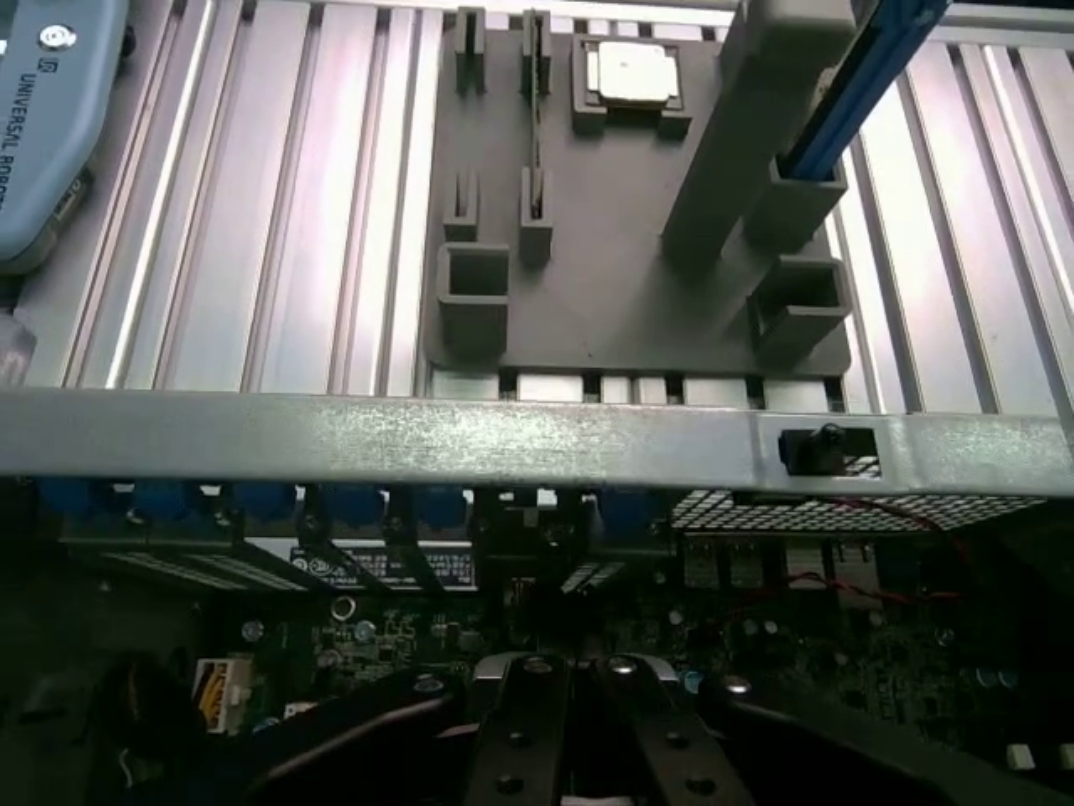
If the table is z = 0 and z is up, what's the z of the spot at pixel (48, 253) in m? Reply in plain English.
Relative to the table, the height of the spot at pixel (48, 253) is 0.000 metres.
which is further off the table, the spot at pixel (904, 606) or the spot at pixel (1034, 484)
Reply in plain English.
Of the spot at pixel (904, 606) and the spot at pixel (1034, 484), the spot at pixel (1034, 484) is higher.
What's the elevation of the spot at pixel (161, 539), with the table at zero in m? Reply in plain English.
The spot at pixel (161, 539) is 0.128 metres above the table.
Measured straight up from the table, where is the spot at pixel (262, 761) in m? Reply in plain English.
The spot at pixel (262, 761) is 0.194 metres above the table.
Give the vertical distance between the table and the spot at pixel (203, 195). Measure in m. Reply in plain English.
The spot at pixel (203, 195) is 0.000 metres above the table.
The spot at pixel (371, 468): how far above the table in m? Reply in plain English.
Measured up from the table, the spot at pixel (371, 468) is at 0.170 metres.
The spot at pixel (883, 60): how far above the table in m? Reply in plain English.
Measured up from the table, the spot at pixel (883, 60) is at 0.110 metres.
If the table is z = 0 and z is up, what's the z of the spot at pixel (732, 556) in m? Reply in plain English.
Relative to the table, the height of the spot at pixel (732, 556) is 0.037 metres.
